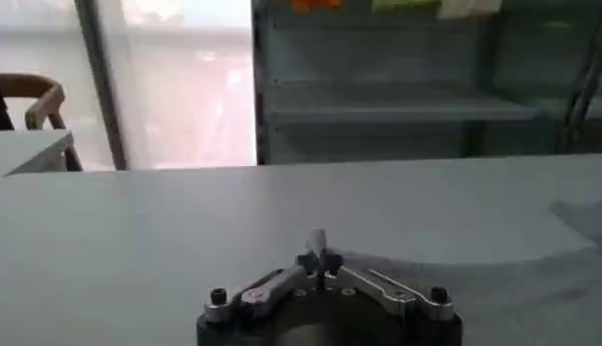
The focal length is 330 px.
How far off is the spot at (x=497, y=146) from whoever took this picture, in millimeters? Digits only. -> 1333
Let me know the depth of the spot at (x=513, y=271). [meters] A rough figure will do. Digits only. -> 0.30
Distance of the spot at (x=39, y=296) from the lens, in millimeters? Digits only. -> 265
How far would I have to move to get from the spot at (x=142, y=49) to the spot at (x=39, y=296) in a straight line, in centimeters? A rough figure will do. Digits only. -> 140
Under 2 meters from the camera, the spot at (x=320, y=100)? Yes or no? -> yes
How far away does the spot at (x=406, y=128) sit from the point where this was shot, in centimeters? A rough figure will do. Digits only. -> 143
